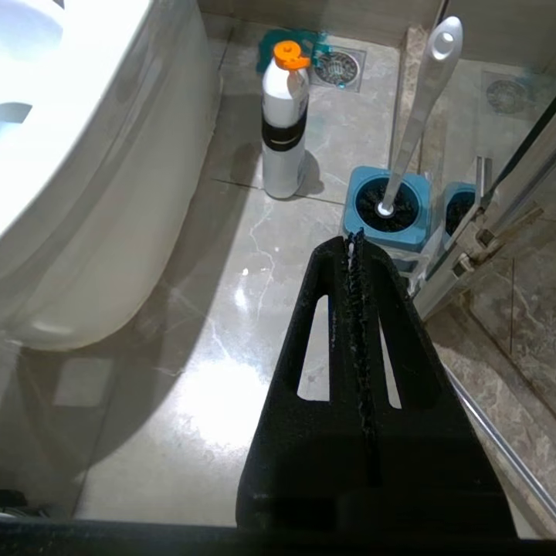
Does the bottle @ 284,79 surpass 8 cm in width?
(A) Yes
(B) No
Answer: (B)
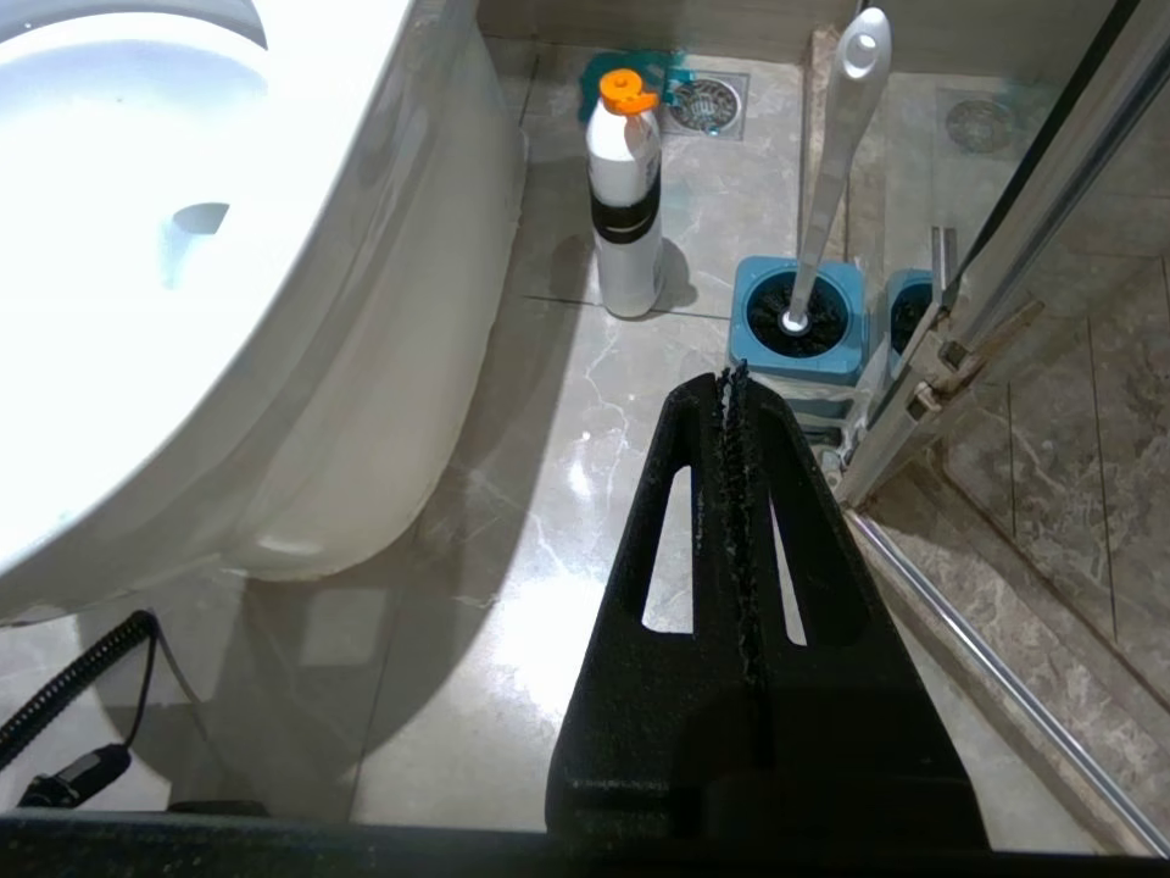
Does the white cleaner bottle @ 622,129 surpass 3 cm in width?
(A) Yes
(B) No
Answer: (A)
